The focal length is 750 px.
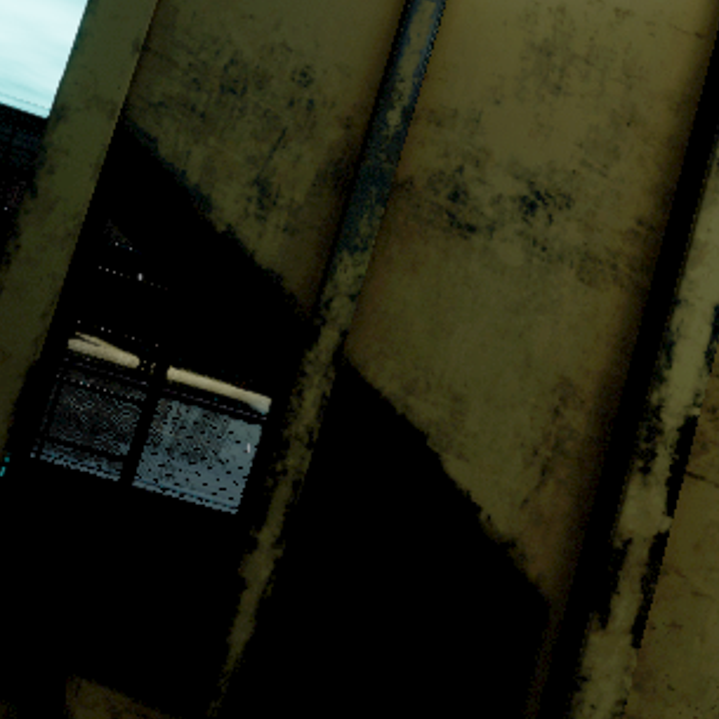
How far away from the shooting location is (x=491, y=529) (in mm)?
1882

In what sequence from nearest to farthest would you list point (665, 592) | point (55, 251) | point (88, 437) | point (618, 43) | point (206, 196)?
point (55, 251)
point (206, 196)
point (618, 43)
point (665, 592)
point (88, 437)

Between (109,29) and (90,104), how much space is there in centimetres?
17

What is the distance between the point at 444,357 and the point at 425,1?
0.80 m

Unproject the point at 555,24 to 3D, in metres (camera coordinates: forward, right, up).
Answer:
(1.80, 0.46, 0.80)

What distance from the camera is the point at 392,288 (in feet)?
5.71

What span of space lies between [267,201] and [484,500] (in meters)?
0.84

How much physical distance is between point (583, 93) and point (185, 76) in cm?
95

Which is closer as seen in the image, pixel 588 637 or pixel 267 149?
pixel 267 149

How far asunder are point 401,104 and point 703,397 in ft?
3.12

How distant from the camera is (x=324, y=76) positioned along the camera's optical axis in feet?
5.35

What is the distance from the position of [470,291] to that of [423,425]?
0.32 m

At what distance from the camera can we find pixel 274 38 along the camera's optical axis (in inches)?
62.4

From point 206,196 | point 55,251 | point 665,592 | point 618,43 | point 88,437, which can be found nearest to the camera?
point 55,251

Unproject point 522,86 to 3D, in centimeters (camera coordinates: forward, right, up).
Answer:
(179, 37, 65)

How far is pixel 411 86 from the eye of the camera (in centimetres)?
166

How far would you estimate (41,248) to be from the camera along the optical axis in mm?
1464

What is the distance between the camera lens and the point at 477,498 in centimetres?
186

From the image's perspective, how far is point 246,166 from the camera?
62.9 inches

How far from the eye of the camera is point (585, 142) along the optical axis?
73.0 inches

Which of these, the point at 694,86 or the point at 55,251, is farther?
the point at 694,86

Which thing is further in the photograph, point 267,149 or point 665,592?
point 665,592

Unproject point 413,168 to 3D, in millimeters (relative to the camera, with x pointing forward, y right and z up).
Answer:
(1725, 119, 440)
